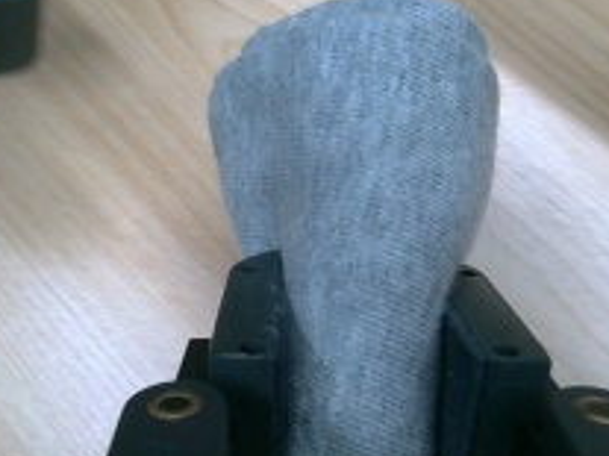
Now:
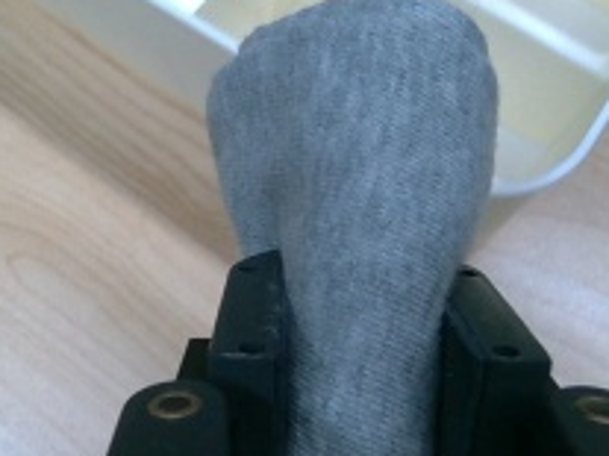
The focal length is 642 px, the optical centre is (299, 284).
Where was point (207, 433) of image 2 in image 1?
on the gripper
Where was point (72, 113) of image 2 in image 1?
out of view
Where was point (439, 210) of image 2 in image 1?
moved
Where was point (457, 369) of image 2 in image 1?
on the gripper
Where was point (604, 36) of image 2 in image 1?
out of view
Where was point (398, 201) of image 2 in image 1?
moved
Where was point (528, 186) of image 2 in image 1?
out of view
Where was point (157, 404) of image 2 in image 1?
on the gripper
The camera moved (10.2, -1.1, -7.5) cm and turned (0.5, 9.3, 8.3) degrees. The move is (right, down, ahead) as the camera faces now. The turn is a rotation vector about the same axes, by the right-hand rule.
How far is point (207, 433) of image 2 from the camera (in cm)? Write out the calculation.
Match in image 1: it moves with the camera, so can't triangulate
Depth by eye ≈ 6.5 cm
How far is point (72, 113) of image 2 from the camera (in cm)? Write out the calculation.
Match in image 1: out of view, so can't triangulate
Depth by eye ≈ 24.2 cm
